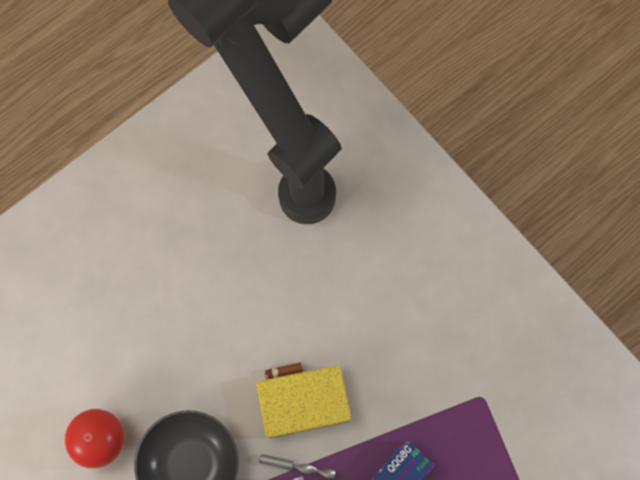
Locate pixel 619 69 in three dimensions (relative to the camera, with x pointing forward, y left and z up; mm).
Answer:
(2041, -673, 383)

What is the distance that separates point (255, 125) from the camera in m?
1.298

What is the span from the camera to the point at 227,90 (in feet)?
4.302

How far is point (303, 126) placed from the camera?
3.390 feet

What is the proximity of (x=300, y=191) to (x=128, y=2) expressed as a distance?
111.8 cm

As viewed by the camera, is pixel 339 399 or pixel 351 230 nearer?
pixel 339 399

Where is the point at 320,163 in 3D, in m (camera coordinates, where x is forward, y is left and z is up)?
(1.068, -0.001, 0.090)

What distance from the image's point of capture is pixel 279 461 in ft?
3.843

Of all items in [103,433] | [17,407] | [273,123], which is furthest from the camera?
[17,407]

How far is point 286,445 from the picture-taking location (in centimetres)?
118.9

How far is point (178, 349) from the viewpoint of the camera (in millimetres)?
1220

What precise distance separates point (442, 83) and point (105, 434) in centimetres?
120.9

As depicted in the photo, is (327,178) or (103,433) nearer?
(103,433)

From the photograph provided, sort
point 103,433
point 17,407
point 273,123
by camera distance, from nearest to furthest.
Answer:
point 273,123 < point 103,433 < point 17,407

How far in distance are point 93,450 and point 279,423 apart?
9.18 inches

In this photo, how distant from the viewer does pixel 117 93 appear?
203.2 cm

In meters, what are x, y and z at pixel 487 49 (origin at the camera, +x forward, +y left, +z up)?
(2.054, -0.379, 0.431)

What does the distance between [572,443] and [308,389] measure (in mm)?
353

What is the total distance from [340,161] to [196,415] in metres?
0.402

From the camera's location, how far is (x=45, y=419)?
47.17 inches

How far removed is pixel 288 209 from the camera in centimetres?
123.1

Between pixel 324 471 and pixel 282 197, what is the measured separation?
367 mm
